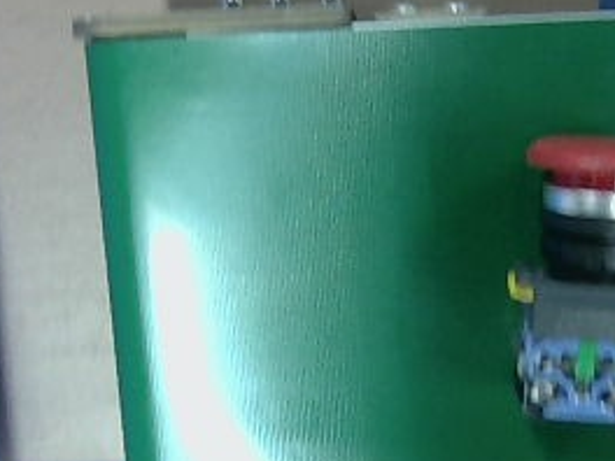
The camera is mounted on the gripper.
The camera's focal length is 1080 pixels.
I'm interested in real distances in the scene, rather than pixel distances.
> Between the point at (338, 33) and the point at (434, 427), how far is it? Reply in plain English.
Around 12.1 cm, point to point.
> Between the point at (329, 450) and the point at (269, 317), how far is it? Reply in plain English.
Around 4.6 cm, point to point.
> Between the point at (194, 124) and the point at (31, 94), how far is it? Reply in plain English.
Around 10.3 cm, point to point.
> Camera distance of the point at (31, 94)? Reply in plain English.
Close to 40.1 cm.
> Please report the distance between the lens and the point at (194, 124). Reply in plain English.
32.4 cm from the camera.
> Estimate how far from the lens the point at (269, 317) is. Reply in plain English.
The camera is 33.0 cm from the point at (269, 317).
